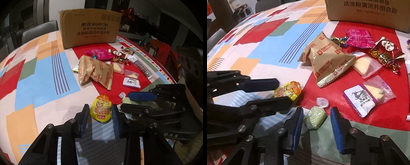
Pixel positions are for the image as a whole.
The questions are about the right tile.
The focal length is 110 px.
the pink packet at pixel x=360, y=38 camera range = 0.161 m
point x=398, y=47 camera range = 0.156 m
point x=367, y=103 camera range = 0.107 m
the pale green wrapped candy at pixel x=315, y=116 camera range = 0.121 m
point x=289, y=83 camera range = 0.152 m
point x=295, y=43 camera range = 0.239 m
